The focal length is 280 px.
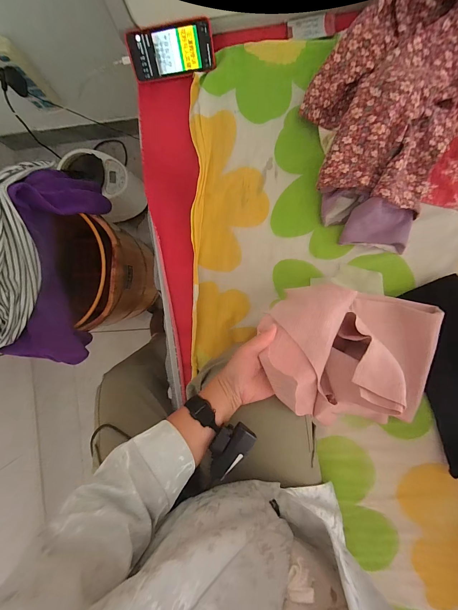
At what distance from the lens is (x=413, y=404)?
1.599 feet

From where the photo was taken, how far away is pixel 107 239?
63.4 cm

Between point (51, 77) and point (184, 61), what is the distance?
492mm

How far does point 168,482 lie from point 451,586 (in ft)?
2.246

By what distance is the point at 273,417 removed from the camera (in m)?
0.423

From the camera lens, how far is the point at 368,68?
43.7 centimetres

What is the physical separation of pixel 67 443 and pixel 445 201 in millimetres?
1460

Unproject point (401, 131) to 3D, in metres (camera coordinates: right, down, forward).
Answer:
(0.265, -0.267, 0.427)

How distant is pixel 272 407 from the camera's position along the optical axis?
42.2 centimetres

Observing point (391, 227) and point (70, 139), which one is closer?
point (391, 227)

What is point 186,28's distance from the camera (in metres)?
0.488

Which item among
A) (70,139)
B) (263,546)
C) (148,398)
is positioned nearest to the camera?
(263,546)

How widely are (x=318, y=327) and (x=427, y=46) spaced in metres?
0.478

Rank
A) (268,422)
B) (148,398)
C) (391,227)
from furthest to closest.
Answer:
(148,398) → (391,227) → (268,422)

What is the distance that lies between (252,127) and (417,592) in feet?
3.157

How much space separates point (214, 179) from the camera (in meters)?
0.534

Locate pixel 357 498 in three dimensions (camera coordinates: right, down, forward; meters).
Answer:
(0.247, 0.372, 0.534)

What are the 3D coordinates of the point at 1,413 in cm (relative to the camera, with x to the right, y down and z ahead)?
(-89.0, 42.3, 108.4)

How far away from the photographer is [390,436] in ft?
1.735

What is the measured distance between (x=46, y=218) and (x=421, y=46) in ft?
2.403

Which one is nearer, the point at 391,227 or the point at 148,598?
the point at 148,598

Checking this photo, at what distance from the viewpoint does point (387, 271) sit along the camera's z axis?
0.505 meters

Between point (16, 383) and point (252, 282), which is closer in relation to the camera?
point (252, 282)
